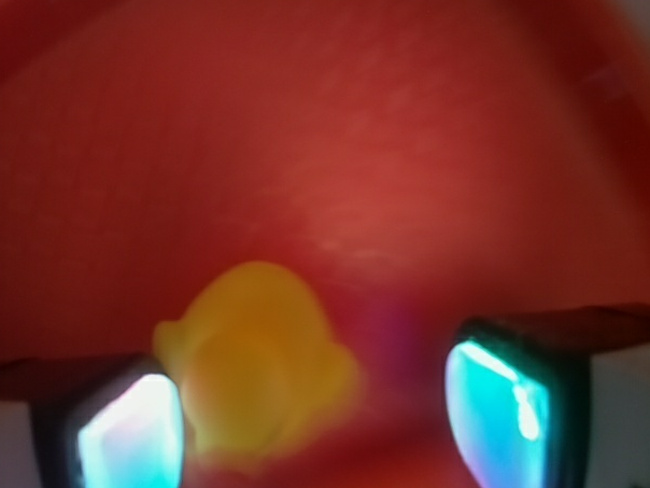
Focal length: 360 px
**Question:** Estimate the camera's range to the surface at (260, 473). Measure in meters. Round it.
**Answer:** I'd estimate 0.09 m.

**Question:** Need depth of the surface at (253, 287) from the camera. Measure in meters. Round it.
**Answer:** Around 0.09 m.

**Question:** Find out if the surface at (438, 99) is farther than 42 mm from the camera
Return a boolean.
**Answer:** true

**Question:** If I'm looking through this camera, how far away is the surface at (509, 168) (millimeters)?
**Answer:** Depth: 96 mm.

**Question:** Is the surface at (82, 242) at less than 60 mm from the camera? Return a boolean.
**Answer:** false

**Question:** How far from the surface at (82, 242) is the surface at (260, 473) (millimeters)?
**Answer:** Somewhere around 77 mm.

